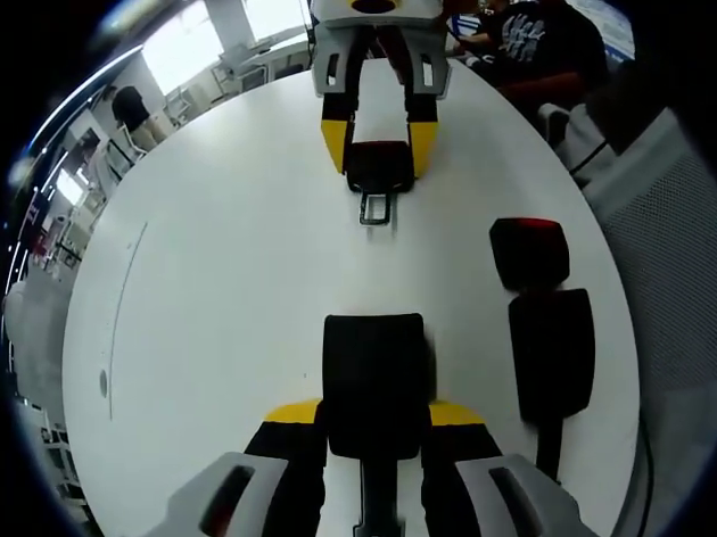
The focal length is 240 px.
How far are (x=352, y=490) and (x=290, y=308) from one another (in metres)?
0.128

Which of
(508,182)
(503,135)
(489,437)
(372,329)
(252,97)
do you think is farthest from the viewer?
(252,97)

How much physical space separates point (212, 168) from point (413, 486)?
1.291 ft

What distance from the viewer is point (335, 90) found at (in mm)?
141

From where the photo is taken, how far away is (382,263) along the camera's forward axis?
0.529 feet

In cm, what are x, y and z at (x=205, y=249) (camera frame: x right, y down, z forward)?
(-14.8, -2.0, 19.9)

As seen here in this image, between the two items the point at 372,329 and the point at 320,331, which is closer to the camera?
the point at 372,329

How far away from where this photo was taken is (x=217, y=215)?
217mm

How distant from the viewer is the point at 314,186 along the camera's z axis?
0.206m

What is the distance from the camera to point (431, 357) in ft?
0.426

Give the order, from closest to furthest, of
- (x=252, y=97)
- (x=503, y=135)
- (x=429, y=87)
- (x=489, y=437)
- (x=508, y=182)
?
(x=489, y=437) < (x=429, y=87) < (x=508, y=182) < (x=503, y=135) < (x=252, y=97)

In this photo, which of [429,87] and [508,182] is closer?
[429,87]

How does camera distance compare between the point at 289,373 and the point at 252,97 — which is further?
the point at 252,97

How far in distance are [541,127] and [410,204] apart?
0.707m

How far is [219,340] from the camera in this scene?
157mm

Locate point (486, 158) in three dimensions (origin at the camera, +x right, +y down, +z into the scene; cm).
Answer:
(12.2, -10.9, 19.3)

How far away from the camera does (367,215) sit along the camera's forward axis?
18.1cm

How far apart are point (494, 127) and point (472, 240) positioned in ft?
0.578

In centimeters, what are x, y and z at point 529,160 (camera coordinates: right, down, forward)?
(17.5, -11.6, 18.7)

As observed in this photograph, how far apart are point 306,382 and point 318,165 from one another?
190mm

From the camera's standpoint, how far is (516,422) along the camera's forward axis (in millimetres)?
101

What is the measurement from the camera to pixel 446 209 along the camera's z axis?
17.3cm

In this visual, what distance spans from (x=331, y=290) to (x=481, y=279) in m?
0.100
